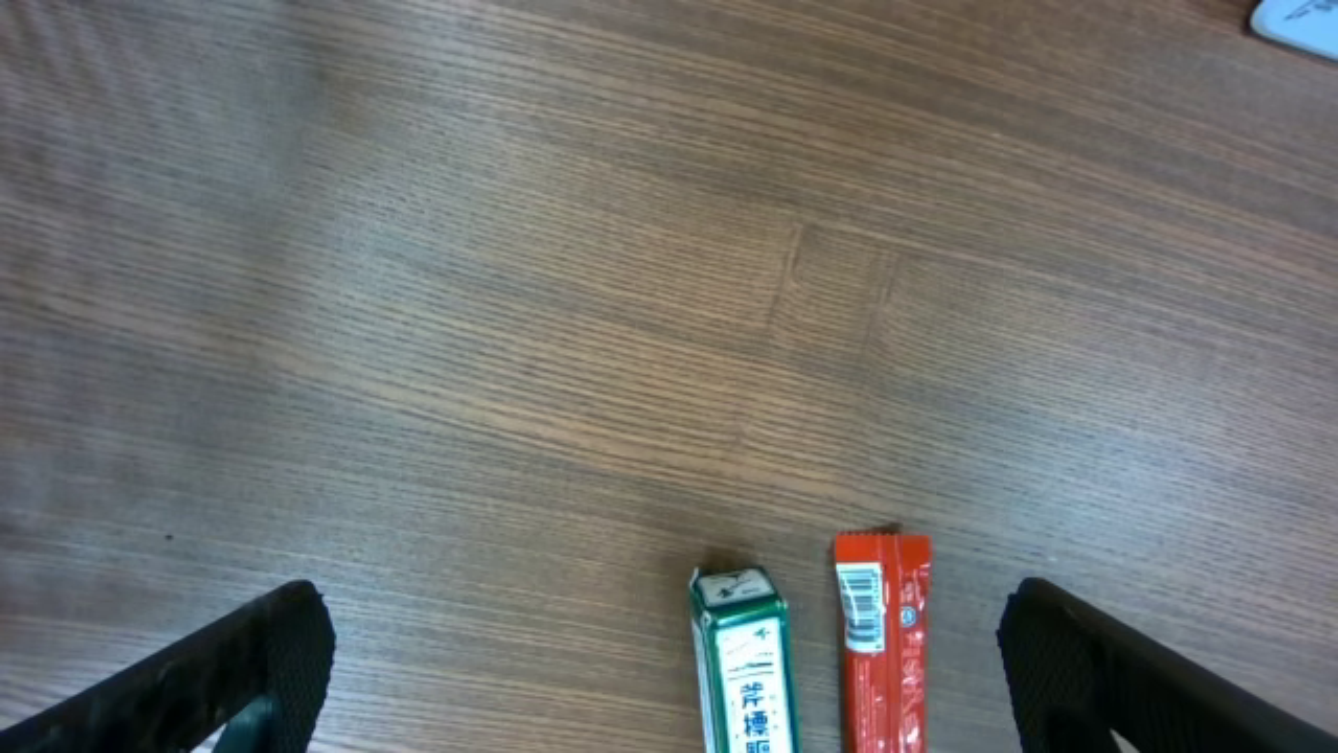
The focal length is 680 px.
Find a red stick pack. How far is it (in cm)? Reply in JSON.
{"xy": [881, 557], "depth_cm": 24.7}
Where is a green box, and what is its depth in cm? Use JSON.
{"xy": [741, 613], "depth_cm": 22.2}
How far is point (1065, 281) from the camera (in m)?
0.250
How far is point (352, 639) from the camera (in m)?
0.237
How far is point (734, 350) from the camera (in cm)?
24.0
